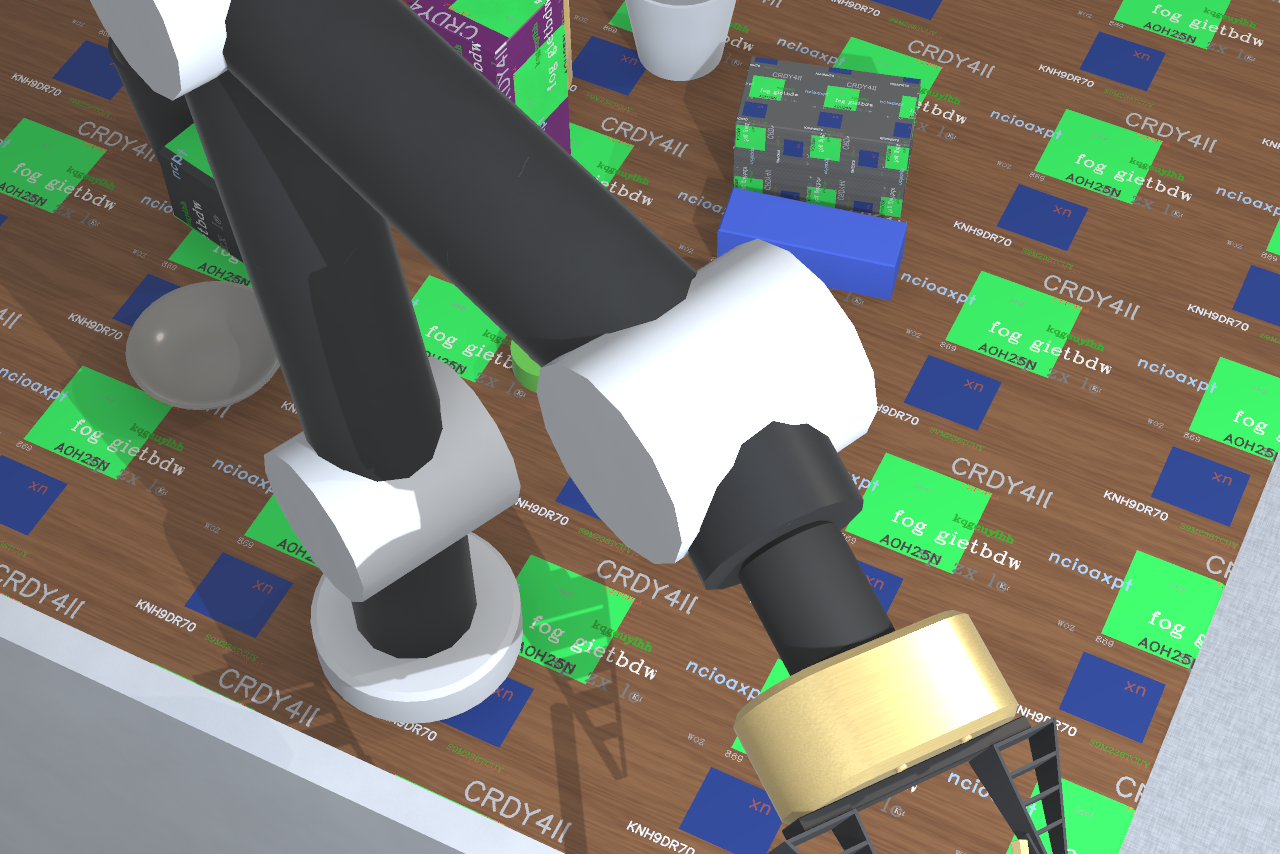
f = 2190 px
| the box near <825, 135> camera range | 1.50 m |
| the bowl near <202, 346> camera range | 1.49 m |
| the block near <819, 239> camera range | 1.49 m |
| pixel <845, 659> camera range | 0.85 m |
| pixel <99, 729> camera range | 1.11 m |
| pixel <859, 828> camera range | 0.84 m |
| depth excess of pixel <58, 678> over pixel <762, 568> | 0.20 m |
| the bowl near <202, 346>–the block near <819, 239> distance | 0.42 m |
